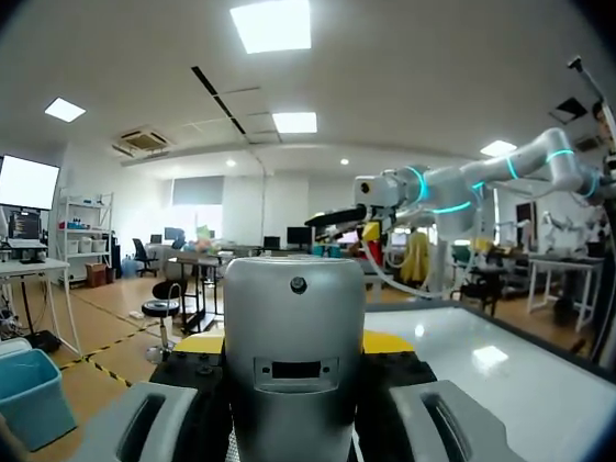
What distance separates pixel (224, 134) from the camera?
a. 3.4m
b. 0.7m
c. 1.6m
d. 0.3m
a
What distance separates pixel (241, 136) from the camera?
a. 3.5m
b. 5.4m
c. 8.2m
a
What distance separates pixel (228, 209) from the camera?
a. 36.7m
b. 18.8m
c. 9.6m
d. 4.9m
d
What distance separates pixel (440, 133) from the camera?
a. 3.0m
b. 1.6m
a
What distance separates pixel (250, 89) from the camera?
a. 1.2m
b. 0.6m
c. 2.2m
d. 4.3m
c
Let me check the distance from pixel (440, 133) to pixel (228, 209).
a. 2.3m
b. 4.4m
b
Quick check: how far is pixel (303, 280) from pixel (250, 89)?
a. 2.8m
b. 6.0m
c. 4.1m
a
